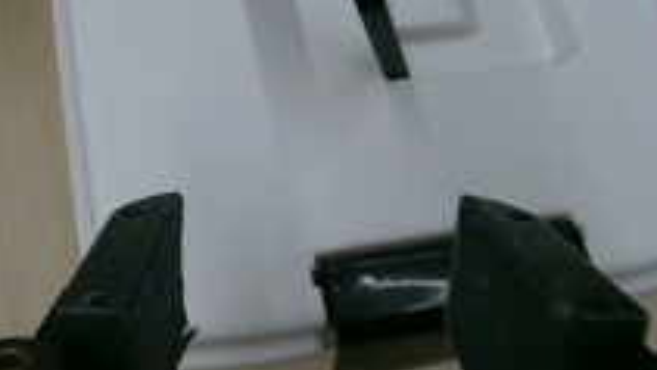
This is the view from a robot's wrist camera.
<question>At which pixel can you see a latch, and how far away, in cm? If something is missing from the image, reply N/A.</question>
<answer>(387, 290), 16.8 cm</answer>
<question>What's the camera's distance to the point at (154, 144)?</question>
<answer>~17.0 cm</answer>
